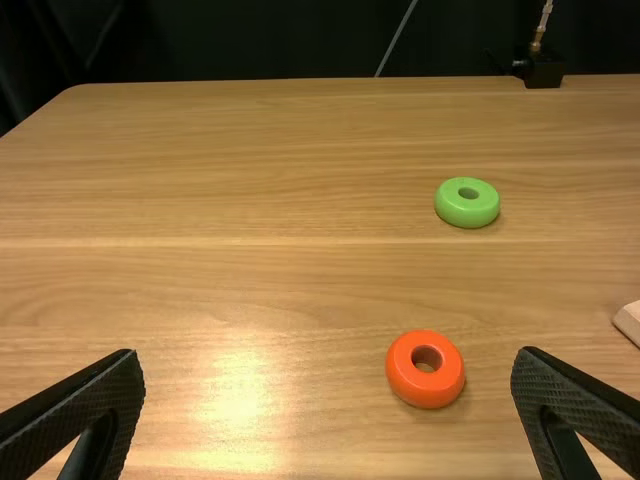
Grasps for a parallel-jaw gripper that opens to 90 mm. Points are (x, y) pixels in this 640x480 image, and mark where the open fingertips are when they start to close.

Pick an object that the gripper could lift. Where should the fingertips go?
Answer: [[368, 356], [480, 397]]

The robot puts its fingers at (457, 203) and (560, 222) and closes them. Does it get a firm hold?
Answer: No

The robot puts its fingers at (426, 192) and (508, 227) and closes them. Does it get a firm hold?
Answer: Yes

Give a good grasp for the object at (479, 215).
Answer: [[422, 198], [510, 218]]

